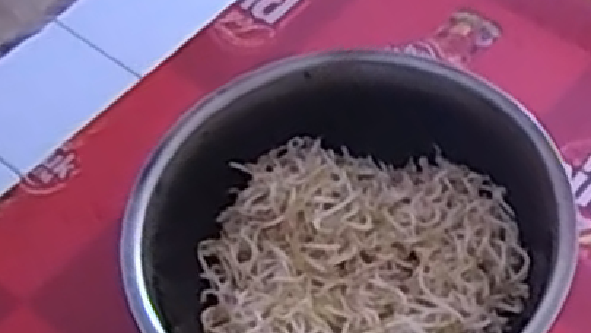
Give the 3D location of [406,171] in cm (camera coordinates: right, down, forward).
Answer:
(8.6, 0.4, 75.3)

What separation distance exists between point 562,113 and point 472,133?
13.2 centimetres

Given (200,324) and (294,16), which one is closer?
(200,324)

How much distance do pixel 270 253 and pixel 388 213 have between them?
0.303 feet

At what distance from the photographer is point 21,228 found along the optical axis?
0.790 meters

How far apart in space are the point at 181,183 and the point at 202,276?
72mm

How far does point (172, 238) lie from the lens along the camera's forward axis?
725mm

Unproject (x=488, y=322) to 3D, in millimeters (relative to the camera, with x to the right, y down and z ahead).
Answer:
(133, 108, 664)

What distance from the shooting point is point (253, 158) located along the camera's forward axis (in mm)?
744

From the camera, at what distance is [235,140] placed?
732 mm

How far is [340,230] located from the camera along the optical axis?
0.708m

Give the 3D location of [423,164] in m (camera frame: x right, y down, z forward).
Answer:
(0.100, -0.002, 0.753)

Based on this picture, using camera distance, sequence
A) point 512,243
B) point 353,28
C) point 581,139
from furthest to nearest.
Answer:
point 353,28 > point 581,139 > point 512,243

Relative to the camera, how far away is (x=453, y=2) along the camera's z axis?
886 millimetres

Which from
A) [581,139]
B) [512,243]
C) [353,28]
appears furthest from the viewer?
[353,28]

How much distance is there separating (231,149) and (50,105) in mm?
1296

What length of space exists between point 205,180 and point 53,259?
0.454 feet

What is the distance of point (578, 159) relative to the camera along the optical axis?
779mm

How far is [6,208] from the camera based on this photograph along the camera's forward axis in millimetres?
812

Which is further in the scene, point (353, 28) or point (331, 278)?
point (353, 28)

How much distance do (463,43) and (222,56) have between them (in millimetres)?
219

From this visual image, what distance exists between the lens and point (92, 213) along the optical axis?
0.788 metres
